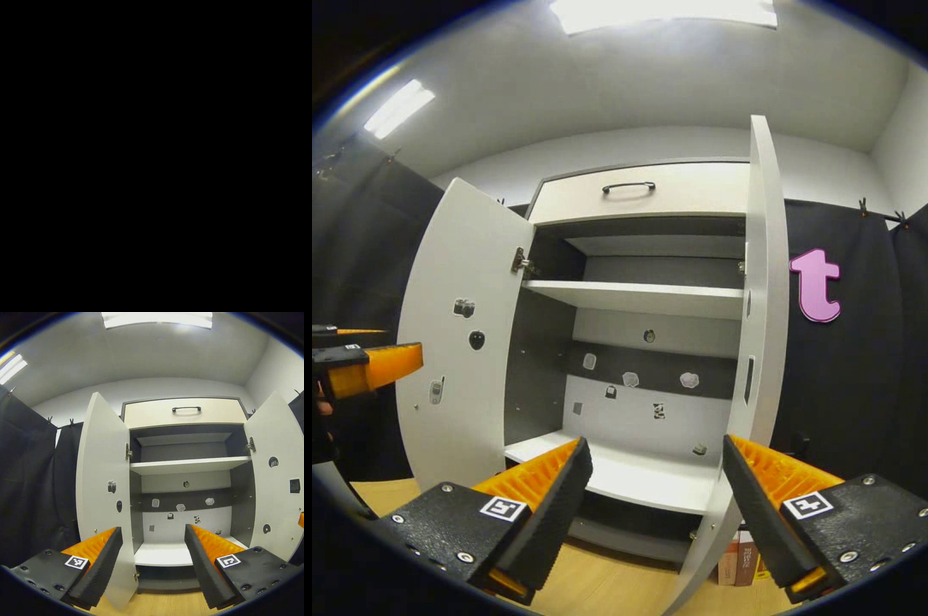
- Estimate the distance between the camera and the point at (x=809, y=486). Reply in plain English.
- From the lens, the point at (x=809, y=486) is about 66 millimeters away.
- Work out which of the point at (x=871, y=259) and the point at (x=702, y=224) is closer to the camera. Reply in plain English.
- Comparing the point at (x=871, y=259) and the point at (x=702, y=224), the smaller distance from the camera belongs to the point at (x=702, y=224).
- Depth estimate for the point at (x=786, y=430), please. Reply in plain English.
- The z-distance from the camera to the point at (x=786, y=430) is 635 millimeters.
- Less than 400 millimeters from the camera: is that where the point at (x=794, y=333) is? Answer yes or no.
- no
